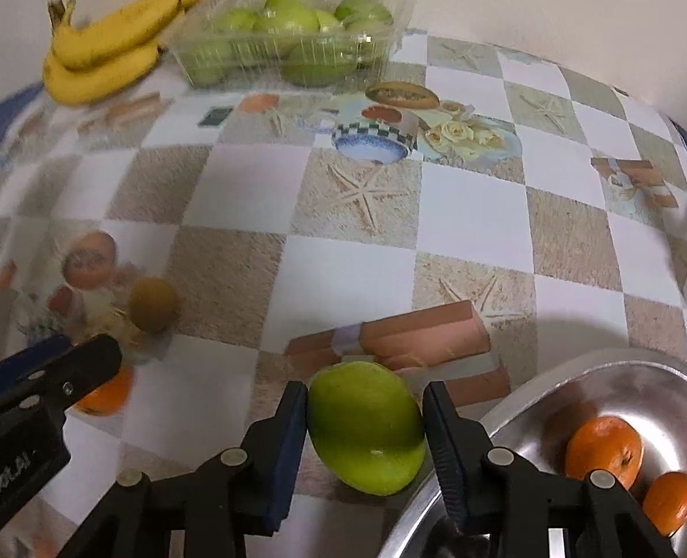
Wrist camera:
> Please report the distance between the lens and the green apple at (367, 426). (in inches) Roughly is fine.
4 inches, roughly.
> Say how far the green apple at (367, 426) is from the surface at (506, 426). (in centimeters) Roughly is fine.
It comes to 5 centimeters.
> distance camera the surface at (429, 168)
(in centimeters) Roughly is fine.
It's about 20 centimeters away.
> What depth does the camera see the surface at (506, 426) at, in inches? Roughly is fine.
Roughly 4 inches from the viewpoint.
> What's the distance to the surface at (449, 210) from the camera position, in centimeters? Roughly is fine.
19 centimeters or so.
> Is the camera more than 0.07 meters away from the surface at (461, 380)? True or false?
True.
